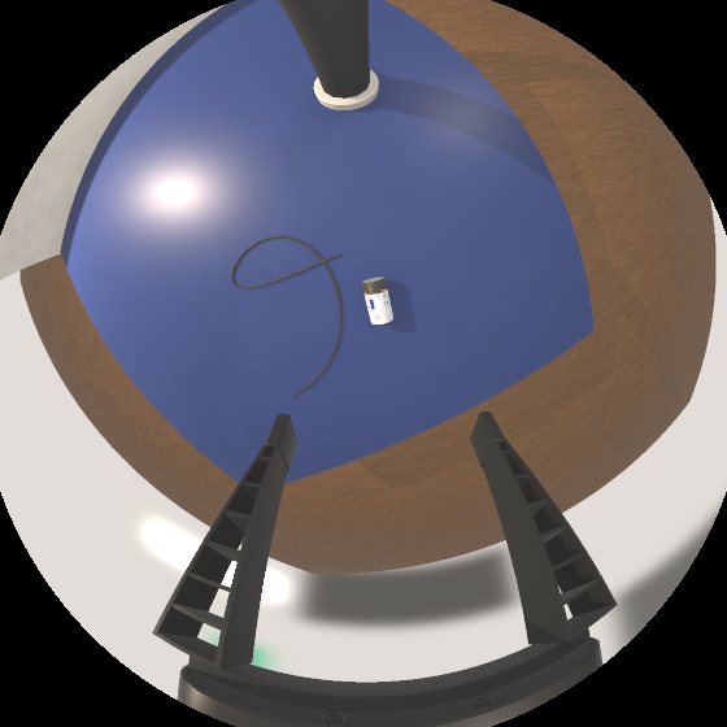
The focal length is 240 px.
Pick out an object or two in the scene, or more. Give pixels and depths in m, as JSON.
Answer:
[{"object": "battery", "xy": [378, 300], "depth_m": 0.312}]

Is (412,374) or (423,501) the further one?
(423,501)

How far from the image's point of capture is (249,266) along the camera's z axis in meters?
0.32

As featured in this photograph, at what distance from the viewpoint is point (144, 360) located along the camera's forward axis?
0.42 meters

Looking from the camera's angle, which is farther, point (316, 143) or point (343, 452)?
point (343, 452)

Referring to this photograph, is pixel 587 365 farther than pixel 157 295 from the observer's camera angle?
Yes

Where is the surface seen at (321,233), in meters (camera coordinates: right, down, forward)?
(-0.059, -0.182, 0.298)

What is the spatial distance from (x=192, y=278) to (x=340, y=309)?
0.28 m

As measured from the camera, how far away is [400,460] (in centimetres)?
154.0

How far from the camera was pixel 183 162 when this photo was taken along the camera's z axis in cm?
22.0

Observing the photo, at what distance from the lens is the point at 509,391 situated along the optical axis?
4.018 feet

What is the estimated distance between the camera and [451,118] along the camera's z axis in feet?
0.64

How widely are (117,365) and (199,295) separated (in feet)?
6.85

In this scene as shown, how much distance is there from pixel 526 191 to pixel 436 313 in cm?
25.5

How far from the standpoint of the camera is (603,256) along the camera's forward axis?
2.503 ft

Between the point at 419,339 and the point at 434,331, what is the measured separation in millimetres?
26

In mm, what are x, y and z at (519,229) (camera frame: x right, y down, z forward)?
(238, -204, 270)

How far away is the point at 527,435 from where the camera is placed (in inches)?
55.62
